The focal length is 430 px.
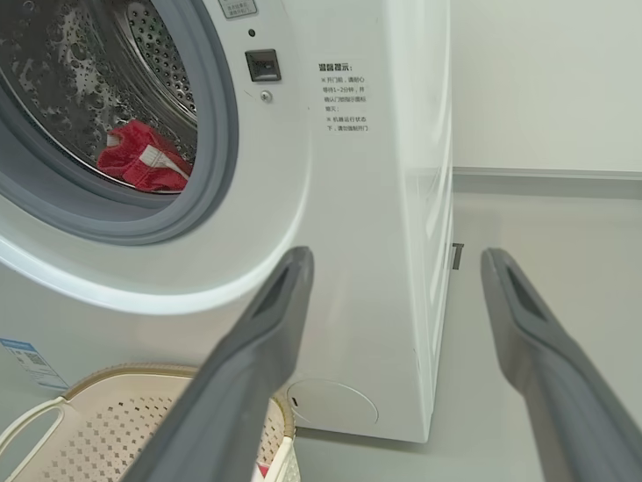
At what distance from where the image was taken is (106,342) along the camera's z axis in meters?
0.524

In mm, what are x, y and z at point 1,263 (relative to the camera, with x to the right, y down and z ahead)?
(-337, 25, 492)

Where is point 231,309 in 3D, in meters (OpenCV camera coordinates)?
(-0.084, 0.064, 0.415)

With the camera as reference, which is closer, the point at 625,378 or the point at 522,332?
the point at 522,332

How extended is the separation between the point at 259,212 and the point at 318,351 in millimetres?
155

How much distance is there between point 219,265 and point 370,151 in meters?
0.199

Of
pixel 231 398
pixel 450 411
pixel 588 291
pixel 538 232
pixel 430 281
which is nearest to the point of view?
pixel 231 398

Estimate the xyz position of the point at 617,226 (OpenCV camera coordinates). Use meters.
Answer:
(0.585, -0.030, 0.775)

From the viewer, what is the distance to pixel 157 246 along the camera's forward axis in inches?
16.99

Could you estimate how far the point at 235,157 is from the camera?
0.347 meters

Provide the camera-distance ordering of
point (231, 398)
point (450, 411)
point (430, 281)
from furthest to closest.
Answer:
point (450, 411) > point (430, 281) > point (231, 398)

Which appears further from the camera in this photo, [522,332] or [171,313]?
[171,313]

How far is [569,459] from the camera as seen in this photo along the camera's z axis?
0.057 m

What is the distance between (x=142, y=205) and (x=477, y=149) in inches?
25.90

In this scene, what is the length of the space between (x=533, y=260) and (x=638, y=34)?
416 mm

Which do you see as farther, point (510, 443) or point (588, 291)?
point (588, 291)

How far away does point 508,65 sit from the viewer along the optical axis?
0.746m

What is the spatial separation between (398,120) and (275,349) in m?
0.224

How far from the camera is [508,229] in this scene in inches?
32.94

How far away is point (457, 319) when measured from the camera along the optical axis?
2.179ft

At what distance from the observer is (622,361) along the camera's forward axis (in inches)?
21.07

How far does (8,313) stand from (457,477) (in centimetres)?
56.6

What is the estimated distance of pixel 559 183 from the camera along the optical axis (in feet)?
3.086
